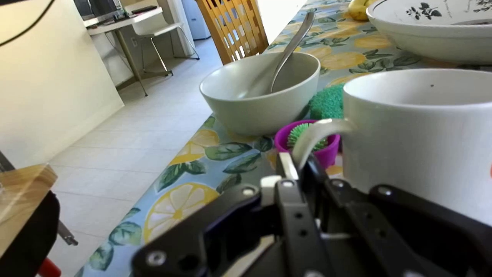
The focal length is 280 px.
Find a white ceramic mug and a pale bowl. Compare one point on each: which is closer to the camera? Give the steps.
White ceramic mug: at (415, 150), depth ≈ 12.0 cm
Pale bowl: at (253, 112), depth ≈ 29.1 cm
Depths: 12.0 < 29.1
Answer: white ceramic mug
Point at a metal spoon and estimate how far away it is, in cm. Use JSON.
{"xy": [290, 47], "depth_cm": 37.5}
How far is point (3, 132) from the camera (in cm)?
187.3
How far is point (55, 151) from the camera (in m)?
2.19
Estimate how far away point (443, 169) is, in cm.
11.8
